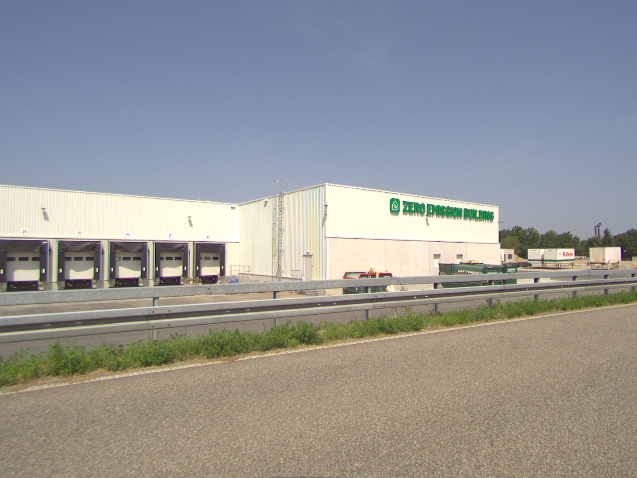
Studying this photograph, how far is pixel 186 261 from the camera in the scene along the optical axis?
129 feet

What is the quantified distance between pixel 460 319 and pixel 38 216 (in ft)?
120

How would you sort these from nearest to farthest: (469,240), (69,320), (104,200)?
(69,320)
(104,200)
(469,240)

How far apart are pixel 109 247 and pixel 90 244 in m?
1.55

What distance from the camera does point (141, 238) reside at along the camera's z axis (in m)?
36.9

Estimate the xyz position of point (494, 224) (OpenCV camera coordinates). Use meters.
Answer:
(20.10, -1.55, 45.60)

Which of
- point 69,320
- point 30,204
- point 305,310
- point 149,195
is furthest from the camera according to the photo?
point 149,195

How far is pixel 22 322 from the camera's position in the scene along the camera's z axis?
16355 mm

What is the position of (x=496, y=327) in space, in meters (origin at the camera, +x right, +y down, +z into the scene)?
(3.21, 1.54, 7.19)

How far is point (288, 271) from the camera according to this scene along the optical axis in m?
34.8

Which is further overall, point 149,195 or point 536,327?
point 149,195

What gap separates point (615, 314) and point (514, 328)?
3267mm

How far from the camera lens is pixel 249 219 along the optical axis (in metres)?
41.1

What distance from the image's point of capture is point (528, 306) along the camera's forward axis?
9.26 metres

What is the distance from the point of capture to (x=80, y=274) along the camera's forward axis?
34562 millimetres

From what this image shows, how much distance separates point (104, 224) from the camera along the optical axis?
35649 millimetres

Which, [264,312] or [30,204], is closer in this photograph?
[264,312]

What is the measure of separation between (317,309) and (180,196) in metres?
36.5

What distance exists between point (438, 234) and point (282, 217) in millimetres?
15608

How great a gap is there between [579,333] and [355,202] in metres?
26.4

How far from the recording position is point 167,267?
39190 millimetres

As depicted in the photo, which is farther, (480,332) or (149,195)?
(149,195)

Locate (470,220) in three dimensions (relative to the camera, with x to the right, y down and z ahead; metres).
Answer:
(16.31, -1.94, 42.76)
